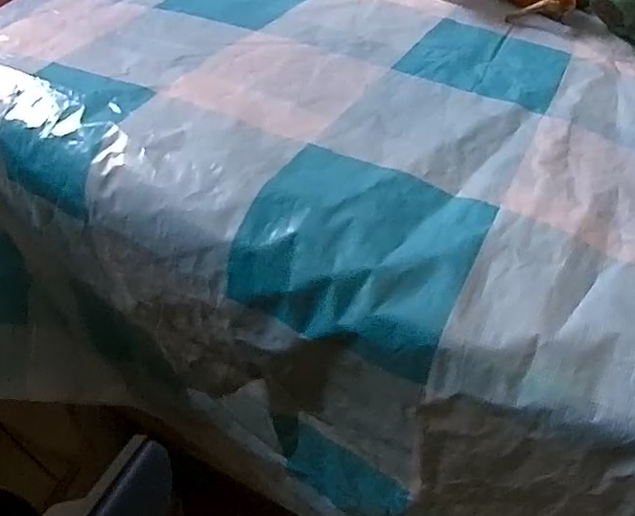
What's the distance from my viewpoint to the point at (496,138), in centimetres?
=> Its depth is about 16.7 cm.
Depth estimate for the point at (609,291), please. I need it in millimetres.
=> Around 126 mm.
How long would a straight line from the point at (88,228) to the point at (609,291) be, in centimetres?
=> Close to 15.0 cm.
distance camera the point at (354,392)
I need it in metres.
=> That's 0.145 m.
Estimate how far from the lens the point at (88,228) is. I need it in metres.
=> I'd say 0.176 m.
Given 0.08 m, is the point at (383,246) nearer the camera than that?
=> nope
